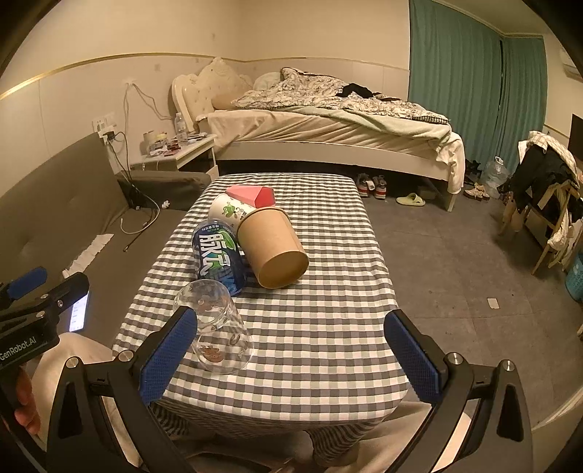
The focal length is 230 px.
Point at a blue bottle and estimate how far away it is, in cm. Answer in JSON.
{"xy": [215, 247], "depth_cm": 28.6}
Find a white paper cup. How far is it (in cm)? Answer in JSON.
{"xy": [227, 209], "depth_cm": 36.9}
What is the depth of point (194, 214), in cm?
46.5
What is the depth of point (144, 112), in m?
1.021
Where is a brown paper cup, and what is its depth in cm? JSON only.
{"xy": [276, 255], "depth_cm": 26.8}
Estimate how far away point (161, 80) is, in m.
1.053
